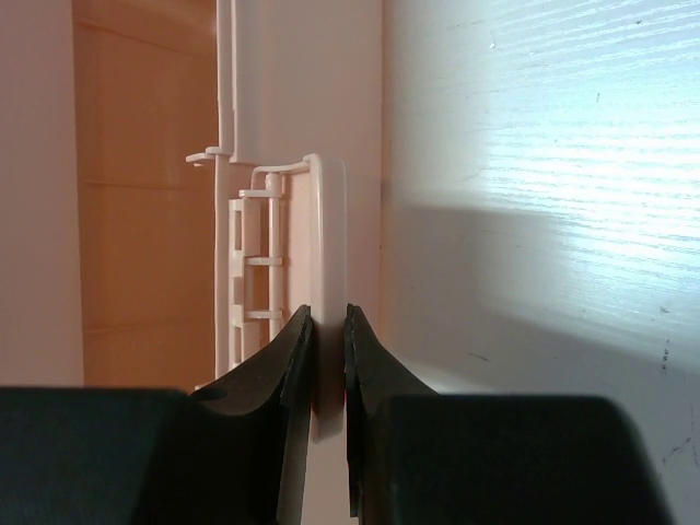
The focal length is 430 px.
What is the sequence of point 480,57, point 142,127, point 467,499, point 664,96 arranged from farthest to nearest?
point 142,127 → point 480,57 → point 664,96 → point 467,499

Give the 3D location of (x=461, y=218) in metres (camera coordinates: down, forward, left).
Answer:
(-0.025, 0.211, -0.054)

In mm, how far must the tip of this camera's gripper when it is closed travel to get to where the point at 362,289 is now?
90

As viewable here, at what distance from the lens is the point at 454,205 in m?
0.213

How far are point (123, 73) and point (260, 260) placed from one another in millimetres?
169

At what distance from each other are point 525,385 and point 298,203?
0.427 feet

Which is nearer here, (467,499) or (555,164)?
(467,499)

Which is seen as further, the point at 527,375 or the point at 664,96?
the point at 527,375

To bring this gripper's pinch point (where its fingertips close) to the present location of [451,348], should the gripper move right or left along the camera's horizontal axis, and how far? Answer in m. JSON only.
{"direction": "right", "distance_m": 0.058}

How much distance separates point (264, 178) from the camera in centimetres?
15.8

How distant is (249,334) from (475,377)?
4.49 inches

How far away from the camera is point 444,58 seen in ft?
0.699

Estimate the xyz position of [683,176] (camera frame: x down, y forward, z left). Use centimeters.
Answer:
(-3.2, 14.9, -11.7)

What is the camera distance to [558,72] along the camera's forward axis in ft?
0.576

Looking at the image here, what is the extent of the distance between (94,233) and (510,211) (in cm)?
23.2

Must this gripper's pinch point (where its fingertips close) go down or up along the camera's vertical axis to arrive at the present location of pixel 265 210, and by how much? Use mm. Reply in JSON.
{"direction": "up", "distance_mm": 38}

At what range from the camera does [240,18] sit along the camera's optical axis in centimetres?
15.1

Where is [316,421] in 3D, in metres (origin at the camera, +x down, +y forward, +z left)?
(0.045, 0.127, 0.010)

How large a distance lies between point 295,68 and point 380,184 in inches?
3.40

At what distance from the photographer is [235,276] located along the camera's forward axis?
158 mm

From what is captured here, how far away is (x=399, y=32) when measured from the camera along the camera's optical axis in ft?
0.757

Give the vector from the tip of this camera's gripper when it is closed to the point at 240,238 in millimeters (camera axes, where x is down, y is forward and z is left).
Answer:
(-28, 8, 34)

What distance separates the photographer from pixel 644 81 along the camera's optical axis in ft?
0.509

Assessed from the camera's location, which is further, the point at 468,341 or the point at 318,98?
the point at 468,341

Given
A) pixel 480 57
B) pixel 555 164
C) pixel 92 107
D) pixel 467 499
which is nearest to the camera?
pixel 467 499

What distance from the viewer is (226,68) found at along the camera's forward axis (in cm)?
15.2
